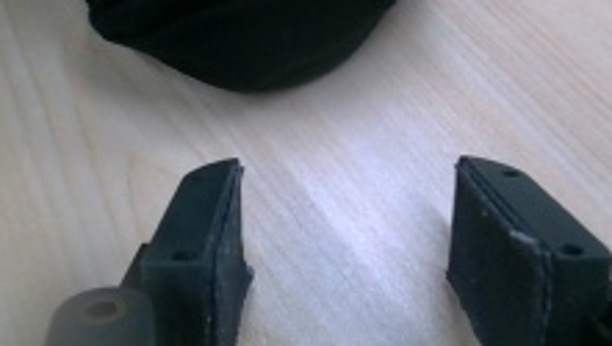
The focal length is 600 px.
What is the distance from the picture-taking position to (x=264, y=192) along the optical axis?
121mm

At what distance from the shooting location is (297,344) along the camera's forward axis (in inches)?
4.15

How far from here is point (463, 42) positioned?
13.7cm

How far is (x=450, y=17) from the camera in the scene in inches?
5.56

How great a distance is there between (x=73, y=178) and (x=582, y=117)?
0.107 meters

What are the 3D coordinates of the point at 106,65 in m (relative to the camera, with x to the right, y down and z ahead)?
(-0.046, -0.025, 0.139)

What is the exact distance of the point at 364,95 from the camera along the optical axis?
0.131 m

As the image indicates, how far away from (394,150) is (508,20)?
0.045m

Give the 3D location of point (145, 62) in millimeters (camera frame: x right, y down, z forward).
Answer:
(-37, -26, 139)

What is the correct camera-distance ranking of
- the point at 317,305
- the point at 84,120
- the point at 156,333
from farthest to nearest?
1. the point at 84,120
2. the point at 317,305
3. the point at 156,333

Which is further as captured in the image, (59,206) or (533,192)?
(59,206)

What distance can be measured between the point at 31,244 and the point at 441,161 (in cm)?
8.3

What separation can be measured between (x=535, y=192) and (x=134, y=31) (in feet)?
0.286

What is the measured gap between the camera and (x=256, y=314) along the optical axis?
109 mm

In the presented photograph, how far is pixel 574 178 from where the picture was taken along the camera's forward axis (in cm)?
11.9

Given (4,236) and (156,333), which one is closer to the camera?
(156,333)

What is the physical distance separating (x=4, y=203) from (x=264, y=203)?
5.4cm

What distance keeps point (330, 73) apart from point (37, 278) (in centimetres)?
7.4

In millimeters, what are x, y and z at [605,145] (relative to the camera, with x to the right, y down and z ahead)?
(61, -6, 123)

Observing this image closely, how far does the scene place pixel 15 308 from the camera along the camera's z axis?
111mm

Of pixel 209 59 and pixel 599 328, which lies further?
pixel 209 59

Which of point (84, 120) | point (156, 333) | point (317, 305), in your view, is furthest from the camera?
point (84, 120)

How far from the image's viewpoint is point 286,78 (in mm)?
133
